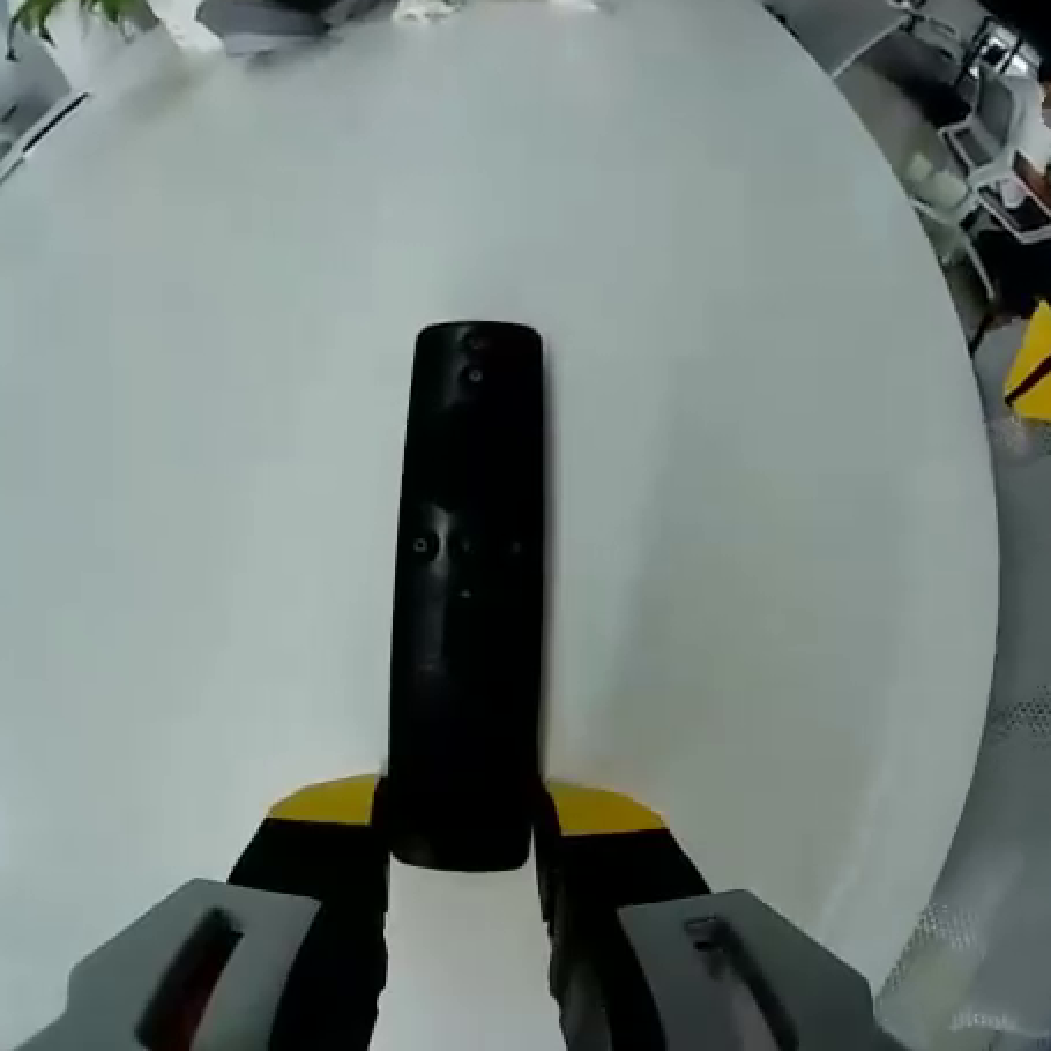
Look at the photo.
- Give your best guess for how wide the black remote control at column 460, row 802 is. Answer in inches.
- Maybe 1.4 inches.
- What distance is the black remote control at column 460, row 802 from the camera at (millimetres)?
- Estimated at 103 millimetres.
